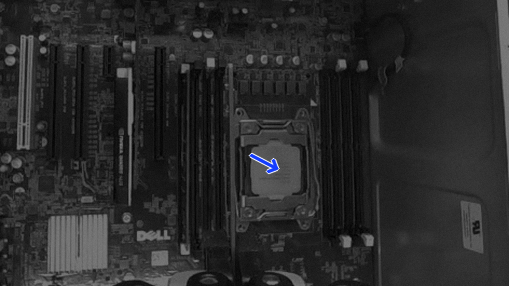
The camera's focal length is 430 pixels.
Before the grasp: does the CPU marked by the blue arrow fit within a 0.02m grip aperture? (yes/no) No
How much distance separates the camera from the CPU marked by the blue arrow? ~0.354m
